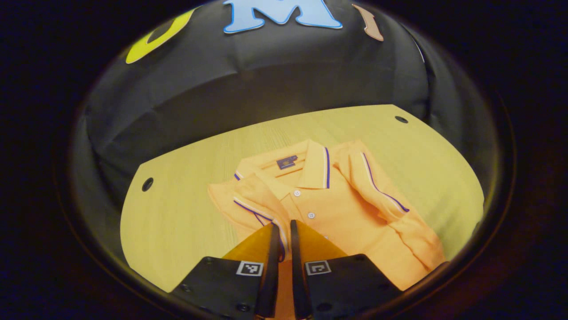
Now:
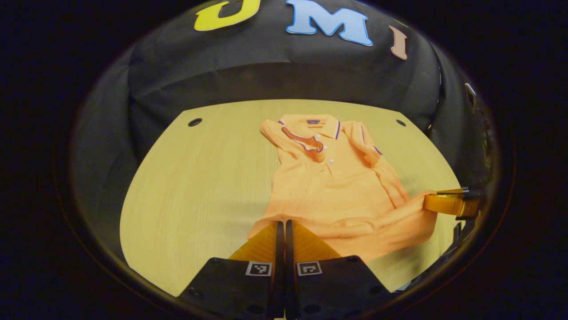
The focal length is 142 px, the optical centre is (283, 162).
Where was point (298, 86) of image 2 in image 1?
[258, 103]
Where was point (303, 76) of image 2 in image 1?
[261, 87]
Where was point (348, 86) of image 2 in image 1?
[325, 87]
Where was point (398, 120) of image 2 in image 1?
[397, 117]
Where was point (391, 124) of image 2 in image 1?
[390, 123]
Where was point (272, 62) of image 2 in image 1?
[215, 79]
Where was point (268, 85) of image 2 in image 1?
[219, 111]
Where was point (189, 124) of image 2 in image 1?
[143, 188]
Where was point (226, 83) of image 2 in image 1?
[171, 121]
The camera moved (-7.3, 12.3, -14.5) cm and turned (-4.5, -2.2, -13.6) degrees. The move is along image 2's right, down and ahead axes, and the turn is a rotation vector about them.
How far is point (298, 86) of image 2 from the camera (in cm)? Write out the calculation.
In image 1: (258, 103)
Lens distortion: too large to triangulate
Depth by eye: about 54.4 cm
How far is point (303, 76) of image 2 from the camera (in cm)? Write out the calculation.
In image 1: (261, 87)
Lens distortion: too large to triangulate
Depth by eye: about 50.5 cm
